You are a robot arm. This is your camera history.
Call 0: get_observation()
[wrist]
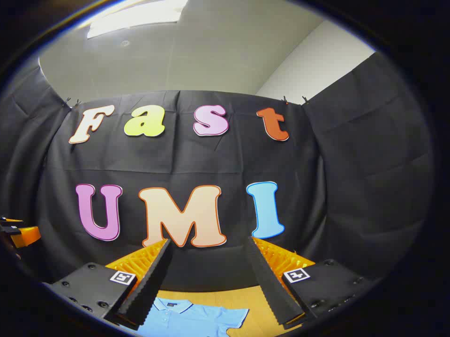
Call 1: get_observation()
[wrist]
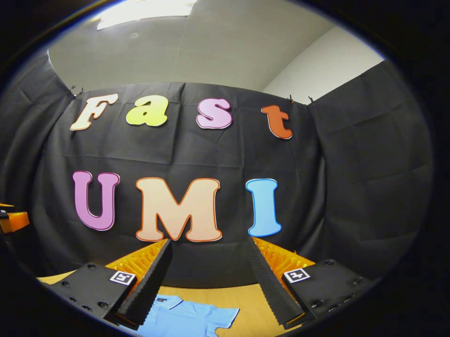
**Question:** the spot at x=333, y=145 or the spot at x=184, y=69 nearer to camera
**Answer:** The spot at x=333, y=145

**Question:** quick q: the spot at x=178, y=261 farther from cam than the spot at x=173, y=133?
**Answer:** No

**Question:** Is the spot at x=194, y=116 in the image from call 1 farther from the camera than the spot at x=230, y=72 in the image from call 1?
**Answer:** No

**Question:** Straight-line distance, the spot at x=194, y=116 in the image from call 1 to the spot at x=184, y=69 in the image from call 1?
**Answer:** 72.6 inches

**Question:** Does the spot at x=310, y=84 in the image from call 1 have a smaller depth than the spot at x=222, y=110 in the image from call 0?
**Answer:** No

